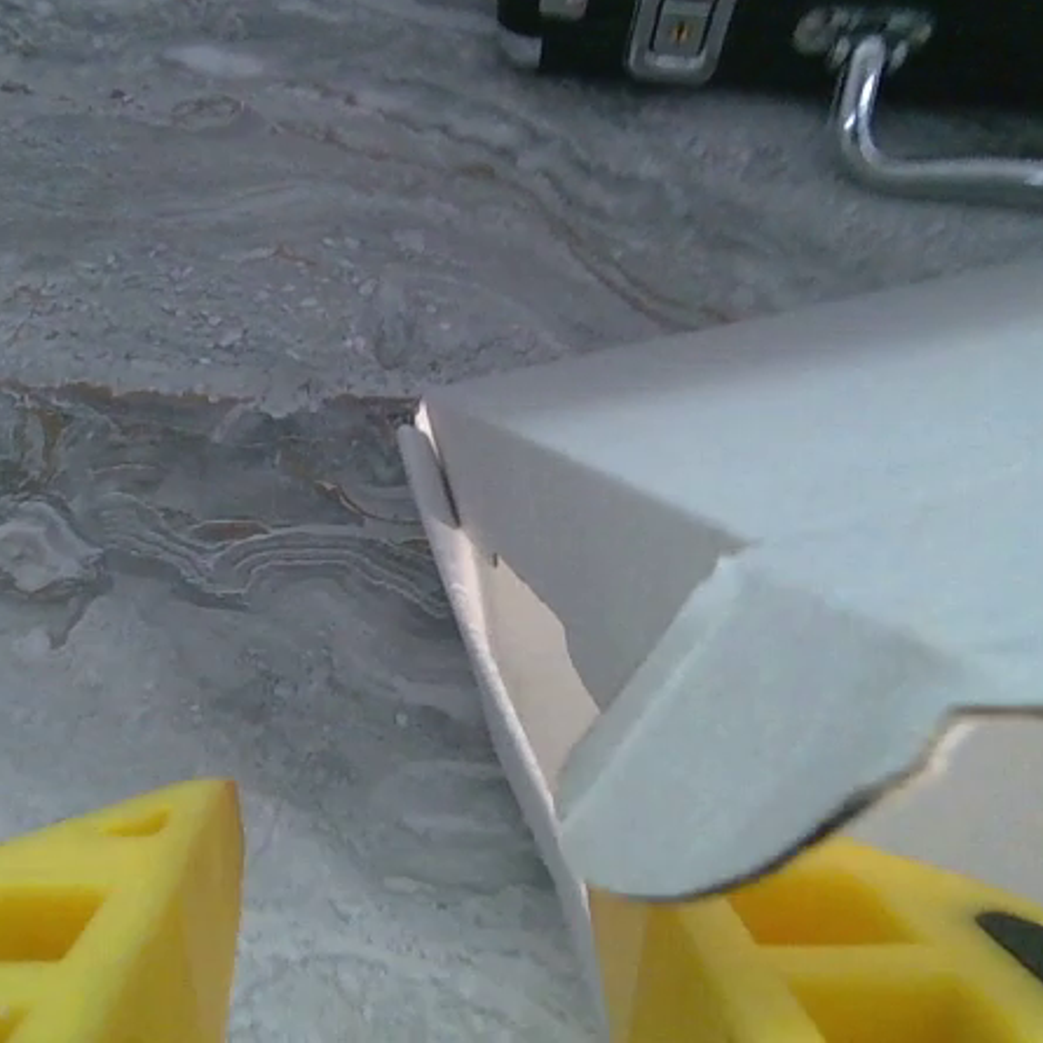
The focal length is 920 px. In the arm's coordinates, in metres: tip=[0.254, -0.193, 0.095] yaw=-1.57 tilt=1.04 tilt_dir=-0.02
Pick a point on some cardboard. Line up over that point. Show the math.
Cardboard: at (772, 619)
Where the gripper would land: (399, 942)
Offset right in the image: about 0.021 m
Offset up in the image: about 0.001 m
Image right, in the arm's axes = (cos(yaw), sin(yaw)) = (cos(-1.57), sin(-1.57)) = (0.001, -1.000)
Image up, in the arm's axes = (-sin(yaw), cos(yaw)) = (1.000, 0.001)
Move = offset right * image right + offset up * image up = 0.021 * (0.001, -1.000) + 0.001 * (1.000, 0.001) = (0.001, -0.021) m
Target = tip + move = (0.254, -0.193) + (0.001, -0.021) = (0.255, -0.214) m
Distance to move = sqrt(0.001^2 + (-0.021)^2) = 0.021 m
Lined up to begin with (within 0.02 m)? 0.021 >= 0.02, so no
